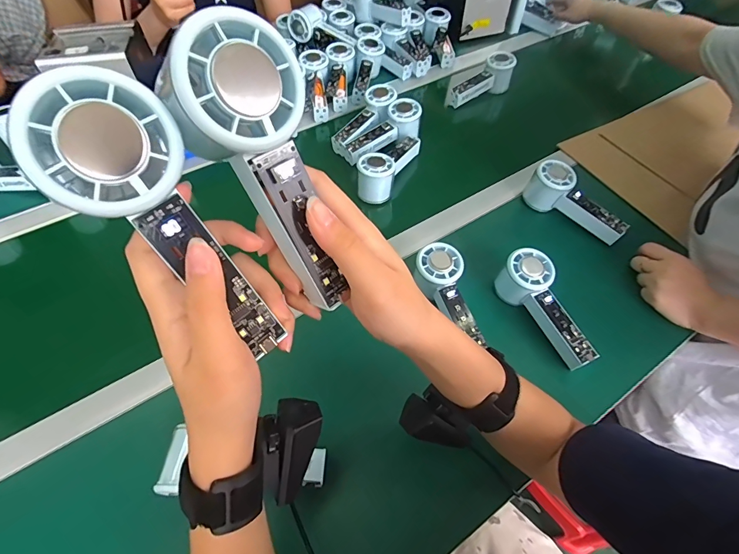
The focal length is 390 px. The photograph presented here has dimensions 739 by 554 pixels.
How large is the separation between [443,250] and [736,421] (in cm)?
41.5

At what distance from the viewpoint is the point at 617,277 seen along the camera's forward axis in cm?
54.2

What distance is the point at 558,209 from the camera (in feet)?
1.923

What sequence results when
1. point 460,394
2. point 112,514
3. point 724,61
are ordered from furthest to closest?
point 724,61, point 112,514, point 460,394

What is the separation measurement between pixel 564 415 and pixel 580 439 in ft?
0.074

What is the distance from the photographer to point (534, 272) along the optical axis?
47.2cm

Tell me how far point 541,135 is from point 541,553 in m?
0.929

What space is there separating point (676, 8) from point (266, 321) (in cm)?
122.2

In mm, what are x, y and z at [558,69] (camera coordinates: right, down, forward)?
(457, -501, 930)

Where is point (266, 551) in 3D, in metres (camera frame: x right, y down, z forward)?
(-0.071, 0.190, 0.266)

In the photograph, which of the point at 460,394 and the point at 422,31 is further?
the point at 422,31

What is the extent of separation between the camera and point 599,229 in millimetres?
561

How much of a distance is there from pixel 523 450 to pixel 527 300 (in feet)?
0.645

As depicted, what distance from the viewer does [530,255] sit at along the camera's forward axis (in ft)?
1.574

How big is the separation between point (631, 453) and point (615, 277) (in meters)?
0.305

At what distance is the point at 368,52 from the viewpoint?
0.745 meters

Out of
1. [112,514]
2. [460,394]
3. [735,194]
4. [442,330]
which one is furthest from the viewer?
[112,514]

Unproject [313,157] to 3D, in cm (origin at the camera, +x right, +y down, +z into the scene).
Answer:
(-10.9, -23.3, 75.0)

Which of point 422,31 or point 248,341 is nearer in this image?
point 248,341

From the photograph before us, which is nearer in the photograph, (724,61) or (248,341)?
(248,341)

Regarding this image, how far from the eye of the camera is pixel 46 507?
1.518ft

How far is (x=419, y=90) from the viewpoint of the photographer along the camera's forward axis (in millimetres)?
818

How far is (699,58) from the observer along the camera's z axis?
2.224 feet
